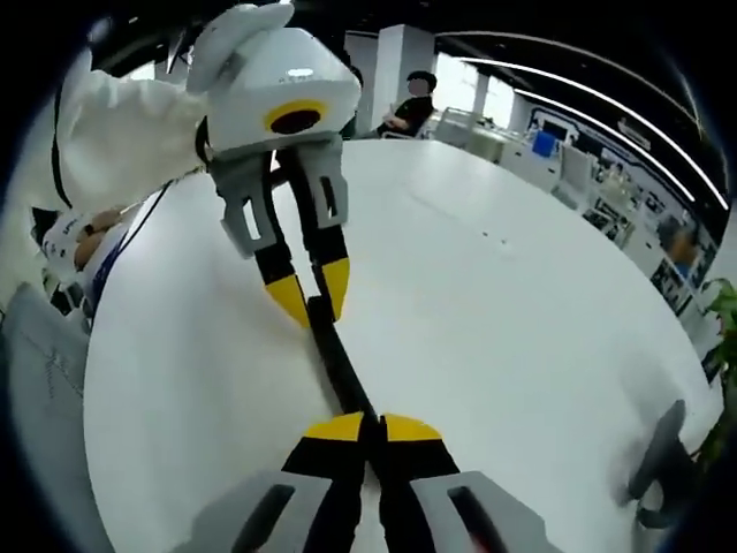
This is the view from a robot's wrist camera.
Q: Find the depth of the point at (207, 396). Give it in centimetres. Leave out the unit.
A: 15.3
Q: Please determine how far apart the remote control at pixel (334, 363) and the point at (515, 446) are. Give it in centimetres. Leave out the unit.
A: 16.0
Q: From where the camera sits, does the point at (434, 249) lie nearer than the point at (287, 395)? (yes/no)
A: No
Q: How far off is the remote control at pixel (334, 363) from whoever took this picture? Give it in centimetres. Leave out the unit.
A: 16.4
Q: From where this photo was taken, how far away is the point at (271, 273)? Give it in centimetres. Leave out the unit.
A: 14.7
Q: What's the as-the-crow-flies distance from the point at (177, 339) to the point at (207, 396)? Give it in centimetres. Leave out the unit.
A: 7.8
